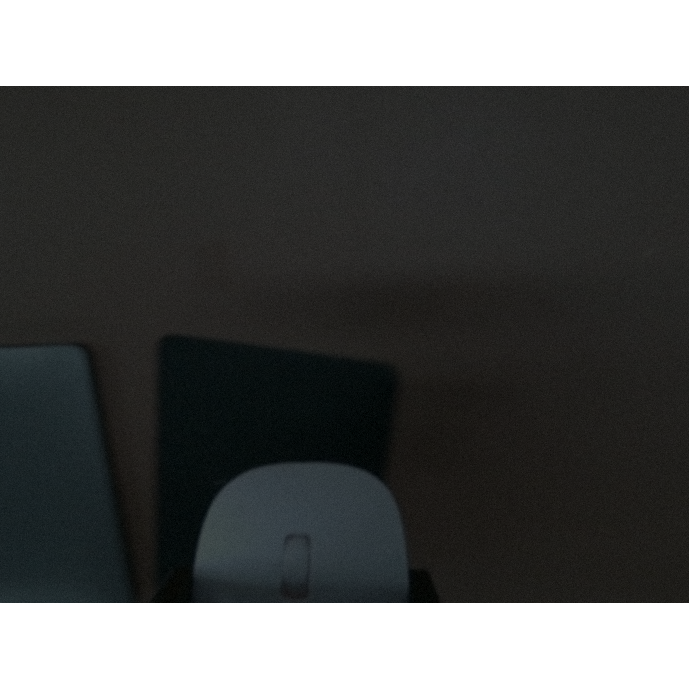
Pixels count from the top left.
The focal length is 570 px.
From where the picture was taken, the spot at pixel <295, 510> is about six inches away.
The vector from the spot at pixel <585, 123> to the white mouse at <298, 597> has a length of twelve inches.
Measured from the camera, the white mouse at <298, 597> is five inches away.
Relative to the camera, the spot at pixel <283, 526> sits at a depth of six inches.
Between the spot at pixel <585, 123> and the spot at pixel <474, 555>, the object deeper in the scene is the spot at pixel <474, 555>.
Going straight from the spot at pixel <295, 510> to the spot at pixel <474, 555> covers eleven inches.
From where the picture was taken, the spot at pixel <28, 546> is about sixteen inches away.
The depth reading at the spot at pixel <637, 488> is fourteen inches.
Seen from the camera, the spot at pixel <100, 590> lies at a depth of sixteen inches.
